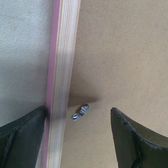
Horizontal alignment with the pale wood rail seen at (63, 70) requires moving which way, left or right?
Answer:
Left.
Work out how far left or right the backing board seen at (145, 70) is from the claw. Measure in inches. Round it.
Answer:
Right: 3 in.
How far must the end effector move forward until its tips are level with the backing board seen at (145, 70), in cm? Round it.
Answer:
5 cm.
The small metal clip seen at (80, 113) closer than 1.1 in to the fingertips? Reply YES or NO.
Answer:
YES.
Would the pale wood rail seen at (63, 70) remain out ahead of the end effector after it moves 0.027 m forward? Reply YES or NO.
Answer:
NO.
